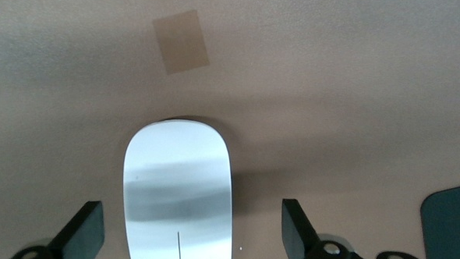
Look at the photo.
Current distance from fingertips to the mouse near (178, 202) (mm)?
About 9mm from the mouse near (178, 202).
